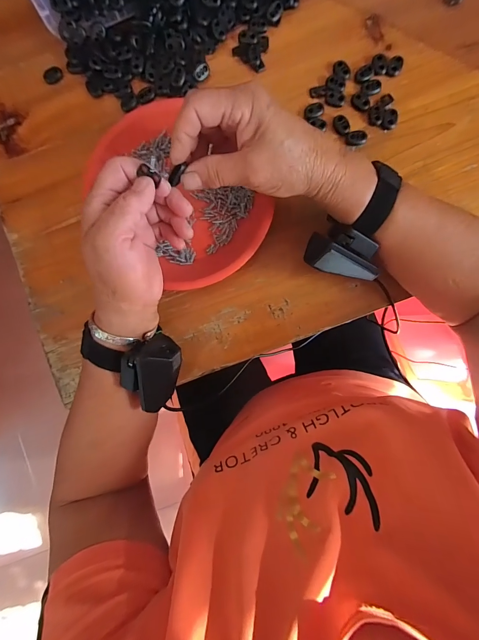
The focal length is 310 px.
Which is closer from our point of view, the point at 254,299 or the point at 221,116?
the point at 221,116

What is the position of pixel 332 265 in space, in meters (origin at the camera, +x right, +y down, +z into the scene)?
(0.083, -0.048, 0.274)

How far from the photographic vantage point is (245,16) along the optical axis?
0.344 metres

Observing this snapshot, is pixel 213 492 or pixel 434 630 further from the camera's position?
pixel 213 492

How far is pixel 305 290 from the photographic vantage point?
34.0 cm

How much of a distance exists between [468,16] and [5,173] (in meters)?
0.539

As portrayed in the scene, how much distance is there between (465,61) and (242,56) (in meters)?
0.244

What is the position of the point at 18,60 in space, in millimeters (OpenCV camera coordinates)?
(-255, -300, 357)

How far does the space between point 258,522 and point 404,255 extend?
0.805ft

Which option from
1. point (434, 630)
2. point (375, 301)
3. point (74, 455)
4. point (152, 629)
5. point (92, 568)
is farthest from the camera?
point (375, 301)

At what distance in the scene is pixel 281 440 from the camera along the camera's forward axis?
28.0 centimetres

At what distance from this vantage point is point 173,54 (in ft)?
1.120

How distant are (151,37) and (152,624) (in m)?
0.519

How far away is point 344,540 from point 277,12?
1.647 feet

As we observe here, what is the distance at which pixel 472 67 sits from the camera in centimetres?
33.6

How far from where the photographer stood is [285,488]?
0.794 ft

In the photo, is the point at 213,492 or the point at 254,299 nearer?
the point at 213,492

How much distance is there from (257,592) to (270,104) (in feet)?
1.040

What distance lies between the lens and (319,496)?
0.219 meters

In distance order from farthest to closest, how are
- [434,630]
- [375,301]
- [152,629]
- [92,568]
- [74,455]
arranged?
[375,301], [74,455], [92,568], [152,629], [434,630]

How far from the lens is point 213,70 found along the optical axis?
34.7 centimetres

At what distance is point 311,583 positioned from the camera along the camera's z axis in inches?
7.01

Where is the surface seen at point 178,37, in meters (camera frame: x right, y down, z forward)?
(-0.067, -0.309, 0.337)
